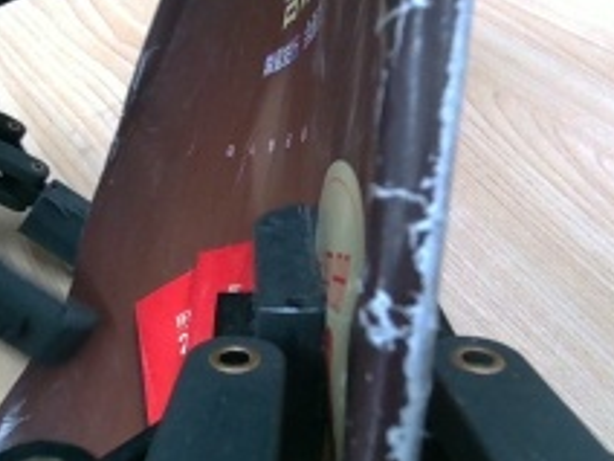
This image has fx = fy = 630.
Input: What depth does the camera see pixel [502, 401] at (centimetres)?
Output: 6.7 centimetres
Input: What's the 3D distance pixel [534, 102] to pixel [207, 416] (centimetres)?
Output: 25.4 centimetres
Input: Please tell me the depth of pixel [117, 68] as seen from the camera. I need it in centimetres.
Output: 32.6 centimetres
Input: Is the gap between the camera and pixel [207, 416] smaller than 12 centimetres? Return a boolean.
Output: true
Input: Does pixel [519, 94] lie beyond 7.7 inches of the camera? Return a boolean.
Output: true
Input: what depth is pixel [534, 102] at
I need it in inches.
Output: 11.0 inches
